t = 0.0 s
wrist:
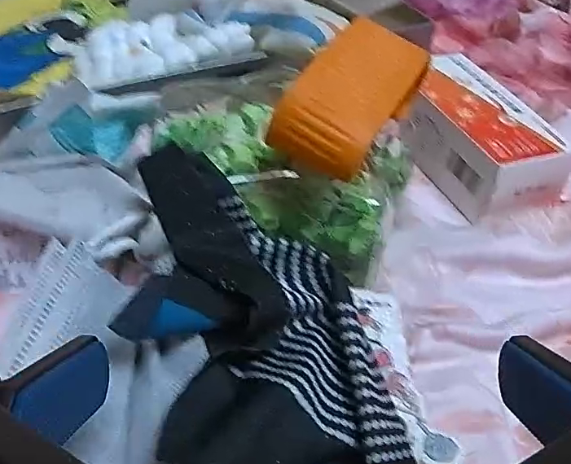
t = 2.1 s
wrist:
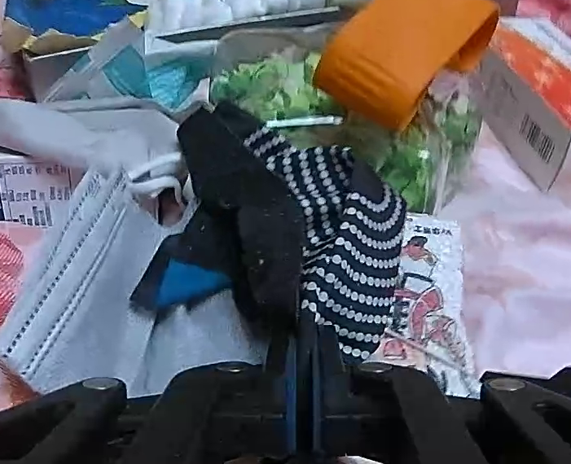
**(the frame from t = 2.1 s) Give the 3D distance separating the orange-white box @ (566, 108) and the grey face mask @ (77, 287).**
Roughly 26.0 centimeters

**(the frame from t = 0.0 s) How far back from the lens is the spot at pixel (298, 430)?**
Roughly 17.9 centimeters

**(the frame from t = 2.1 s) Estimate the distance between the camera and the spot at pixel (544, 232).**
Roughly 27.9 centimeters

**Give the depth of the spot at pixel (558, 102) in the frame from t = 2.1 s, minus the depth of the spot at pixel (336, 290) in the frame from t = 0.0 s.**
8.2 centimeters

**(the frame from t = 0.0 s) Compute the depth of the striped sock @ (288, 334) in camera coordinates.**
Roughly 20.5 centimeters

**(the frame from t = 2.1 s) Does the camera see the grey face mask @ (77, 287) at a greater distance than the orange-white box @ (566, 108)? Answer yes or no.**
No

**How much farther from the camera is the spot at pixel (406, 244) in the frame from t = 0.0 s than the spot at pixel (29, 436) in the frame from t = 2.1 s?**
23.6 centimeters

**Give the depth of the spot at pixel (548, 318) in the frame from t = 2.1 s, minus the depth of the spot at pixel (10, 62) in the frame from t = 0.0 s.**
-16.5 centimeters

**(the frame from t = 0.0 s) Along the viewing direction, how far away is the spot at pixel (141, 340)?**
Roughly 18.7 centimeters

